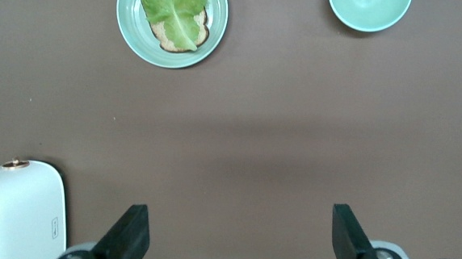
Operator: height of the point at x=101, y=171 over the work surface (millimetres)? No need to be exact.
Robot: 0
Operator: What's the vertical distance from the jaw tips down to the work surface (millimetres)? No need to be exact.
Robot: 415
